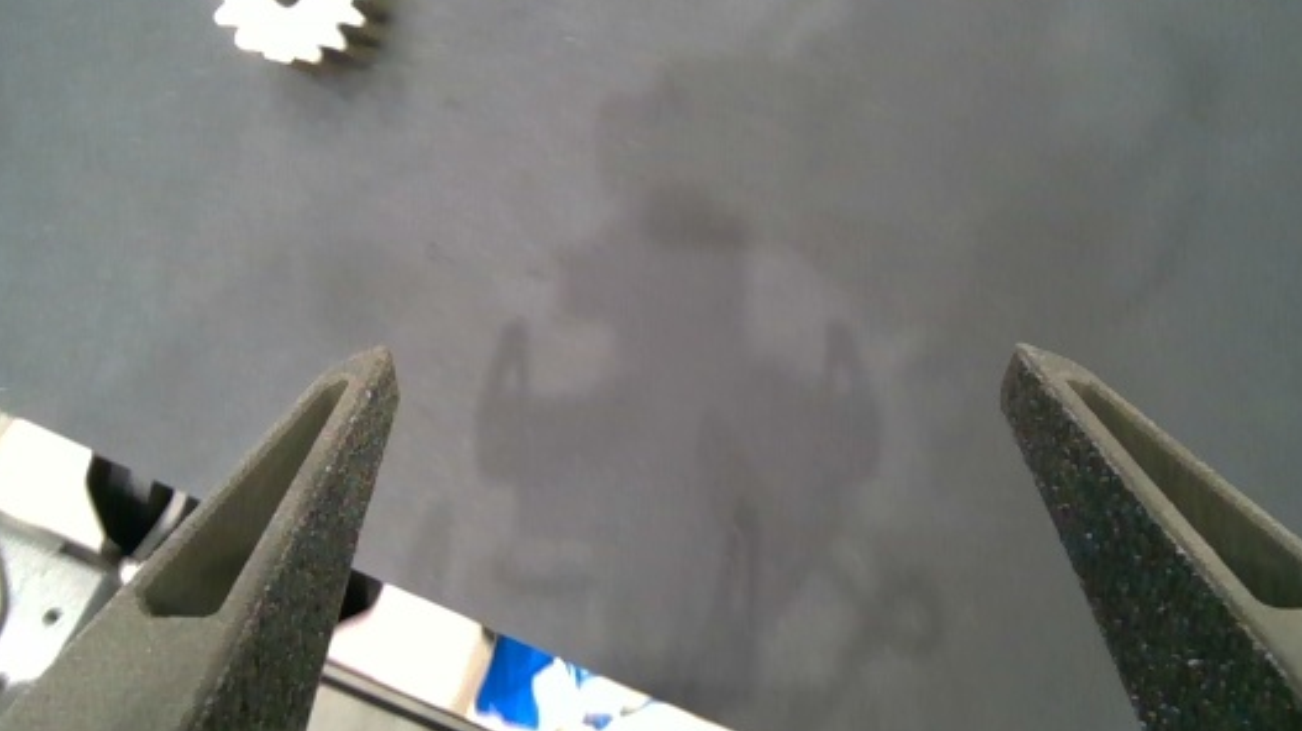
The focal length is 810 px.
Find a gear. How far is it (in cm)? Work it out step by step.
Location: (287, 33)
Opposite edges: (216, 13), (364, 13)
Apparent size = 364 - 216 = 148 px
Actual size ≈ 4.0 cm
Distance from the camera = focal length · actual size / apparent size = 810 · 4.0 / 148 = 21.9 cm
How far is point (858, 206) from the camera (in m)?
0.246
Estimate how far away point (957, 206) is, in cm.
24.4
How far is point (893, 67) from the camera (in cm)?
23.5
